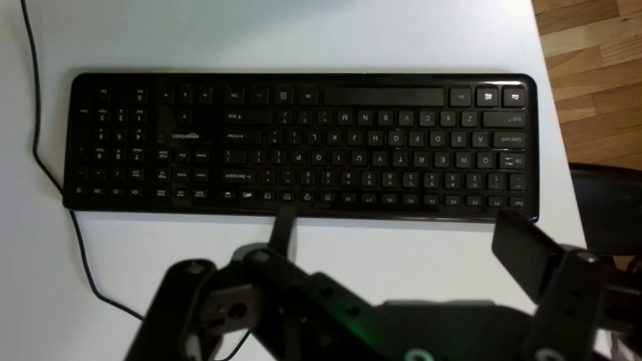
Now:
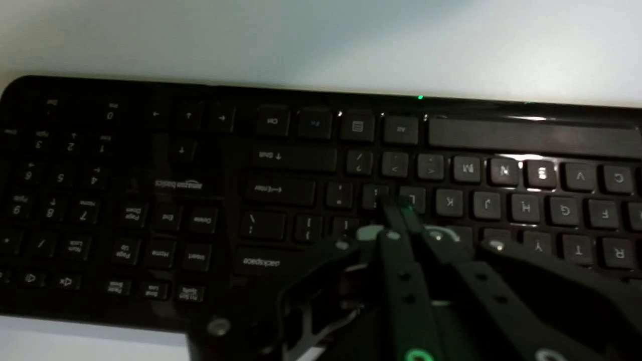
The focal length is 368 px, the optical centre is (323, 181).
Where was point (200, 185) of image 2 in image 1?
[198, 136]
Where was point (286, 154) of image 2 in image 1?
[243, 115]
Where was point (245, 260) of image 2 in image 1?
[226, 175]
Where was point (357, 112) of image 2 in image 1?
[283, 86]
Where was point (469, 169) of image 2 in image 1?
[345, 118]
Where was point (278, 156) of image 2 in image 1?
[239, 116]
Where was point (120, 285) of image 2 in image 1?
[163, 191]
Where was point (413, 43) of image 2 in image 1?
[318, 35]
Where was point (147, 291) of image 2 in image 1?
[178, 194]
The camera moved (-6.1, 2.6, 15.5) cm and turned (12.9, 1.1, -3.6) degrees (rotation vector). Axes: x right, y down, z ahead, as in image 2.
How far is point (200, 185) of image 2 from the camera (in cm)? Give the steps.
Same point in image 1: (198, 136)
Lens distortion: small
Corrected for the turn = (198, 136) rotated by (-12.9, -1.1, 3.6) degrees = (191, 211)
Disparity in y = 211 - 185 = 26 px
Pixels from centre = 211 - 181 = 30 px
Depth = (focal length · move down - pixels from centre · move ahead) / disparity = (368 · 2.6 - 30 · 15.5) / 26 = (956.8 - 465) / 26 = 491.8 / 26 = 18.9 cm
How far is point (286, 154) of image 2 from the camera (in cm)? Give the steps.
Same point in image 1: (243, 115)
Lens distortion: small
Corrected for the turn = (243, 115) rotated by (-12.9, -1.1, 3.6) degrees = (239, 193)
Disparity in x = 239 - 286 = -47 px
Pixels from centre = 239 - 323 = -84 px
Depth = (focal length · move right - pixels from centre · move ahead) / disparity = (368 · (-6.1) - (-84) · 15.5) / (-47) = (-2244.8 - (-1302)) / (-47) = -942.8 / (-47) = 20.1 cm
